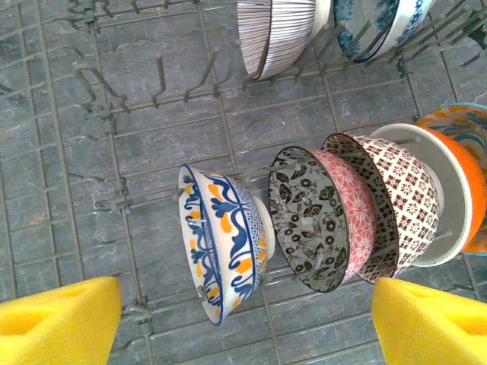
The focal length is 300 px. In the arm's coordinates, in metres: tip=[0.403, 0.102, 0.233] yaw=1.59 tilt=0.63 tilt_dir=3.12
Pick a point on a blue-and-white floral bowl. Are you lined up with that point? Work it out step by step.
Blue-and-white floral bowl: pixel (225, 222)
Going straight down, the gripper lands at: (243, 263)
Error right in the image ≈ -0.011 m
Error up in the image ≈ 0.025 m
Image right, in the arm's axes = (cos(yaw), sin(yaw)) = (cos(1.59), sin(1.59)) = (-0.019, 1.000)
Image up, in the arm's axes = (-sin(yaw), cos(yaw)) = (-1.000, -0.019)
Move = error right × image right + error up × image up = -0.011 × (-0.019, 1.000) + 0.025 × (-1.000, -0.019) = (-0.025, -0.011) m
New position = tip + move = (0.403, 0.102) + (-0.025, -0.011) = (0.378, 0.091) m
Length of the move = √((-0.025)² + (-0.011)²) = 0.027 m
Lined up (within 0.02 m)? 0.027 ≥ 0.02, so no
